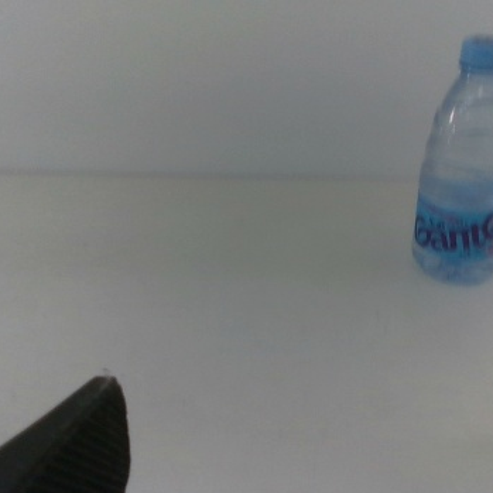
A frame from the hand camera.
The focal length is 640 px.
[request] How far are the fingers' ends from the bottle at (468, 170)? In metres, please. Leave out the unit.
[reply] 0.347
